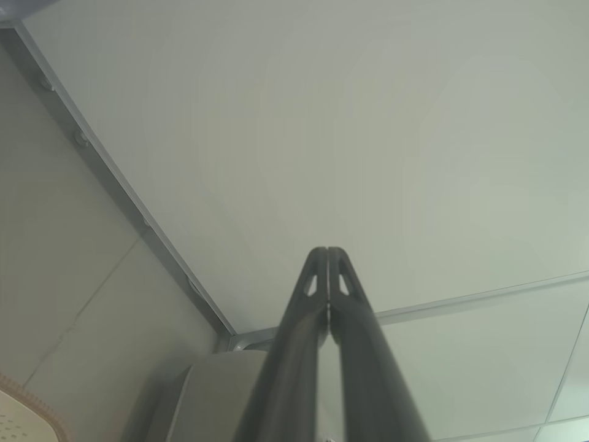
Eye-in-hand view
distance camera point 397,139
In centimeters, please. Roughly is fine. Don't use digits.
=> fifty-six centimetres
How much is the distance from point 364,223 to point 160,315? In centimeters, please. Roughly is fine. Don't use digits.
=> fifty-eight centimetres
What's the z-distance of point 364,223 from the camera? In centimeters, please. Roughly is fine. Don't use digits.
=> sixty-eight centimetres
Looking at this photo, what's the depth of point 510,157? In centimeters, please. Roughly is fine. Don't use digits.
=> fifty-three centimetres
